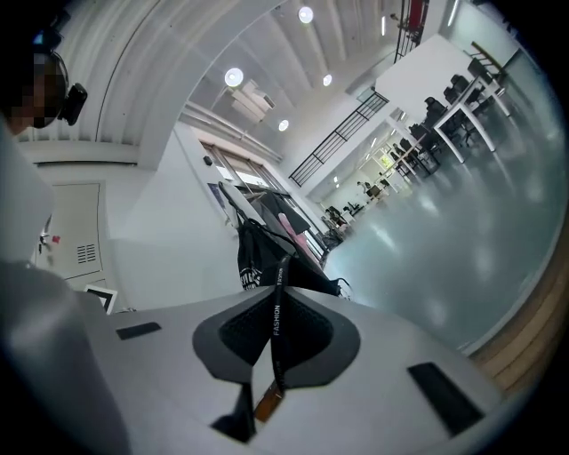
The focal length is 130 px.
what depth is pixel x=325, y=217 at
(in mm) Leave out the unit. 5742
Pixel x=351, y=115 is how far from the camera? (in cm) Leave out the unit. 477.0
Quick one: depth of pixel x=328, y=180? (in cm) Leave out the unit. 635.5
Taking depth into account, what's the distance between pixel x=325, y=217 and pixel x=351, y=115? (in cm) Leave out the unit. 489.7
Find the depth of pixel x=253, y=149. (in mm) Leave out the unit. 4947
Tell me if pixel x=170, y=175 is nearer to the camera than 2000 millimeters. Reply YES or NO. YES
